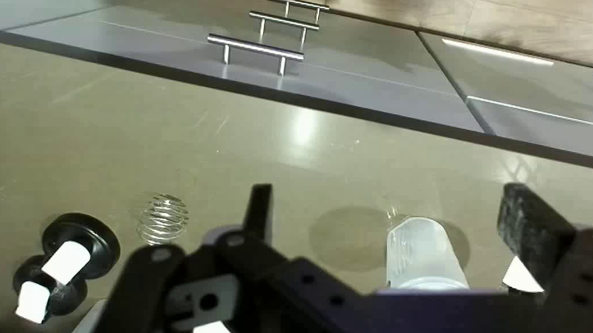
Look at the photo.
Operator: Camera distance of point (391, 113)? Roughly is fine.
Robot: ~48 cm
Operator: Estimate the extra distance from the camera to point (234, 66) compared with point (511, 321). Roughly is fine.
Robot: ~45 cm
Operator: Give me the depth of point (526, 72). Roughly is fine.
Robot: ~89 cm
Operator: Estimate depth: point (487, 254). Roughly is fine.
Robot: ~50 cm
Operator: Which of point (477, 16) and point (179, 299) is at the greater distance from the camera?
Robot: point (477, 16)
